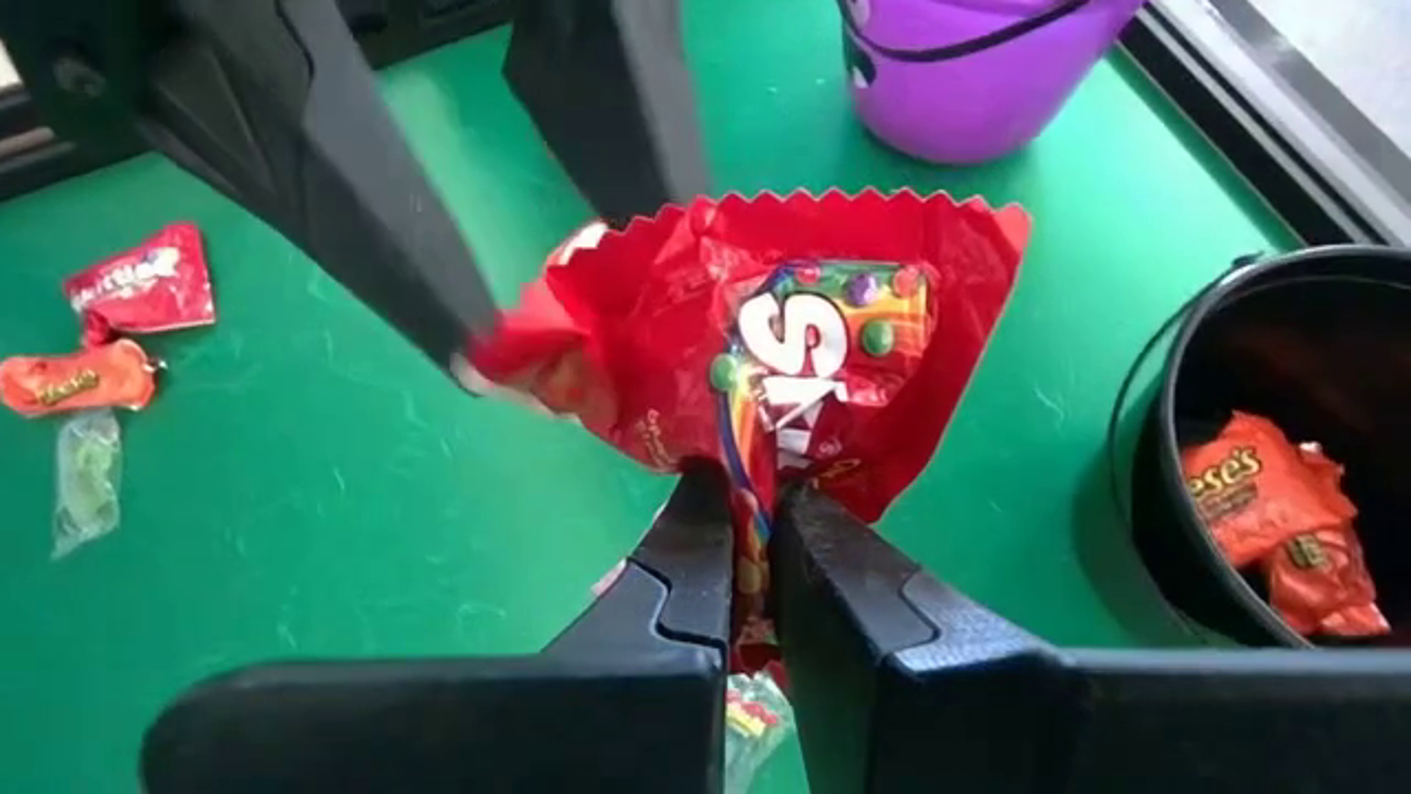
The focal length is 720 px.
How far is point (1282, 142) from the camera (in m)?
0.37
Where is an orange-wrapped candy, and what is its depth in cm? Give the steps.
Location: (95, 378)
Opposite edges: (75, 354), (79, 409)
Size in pixels = √((79 - 75)² + (409 - 354)²) = 55 px
Real size ≈ 2.9 cm
Distance from the camera = focal length × real size / size in pixels = 720 × 2.9 / 55 = 38.0 cm
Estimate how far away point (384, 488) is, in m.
0.35
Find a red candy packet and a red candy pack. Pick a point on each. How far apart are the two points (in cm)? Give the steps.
Red candy packet: pixel (757, 334), depth ≈ 9.2 cm
Red candy pack: pixel (139, 294), depth ≈ 38.4 cm
Gap in the image plane ≈ 31.4 cm
Depth gap = 38.4 - 9.2 = 29.2 cm
Distance = √(gap in the image plane² + depth gap²) = √(31.4² + 29.2²) = 42.9 cm
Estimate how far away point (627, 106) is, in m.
0.11
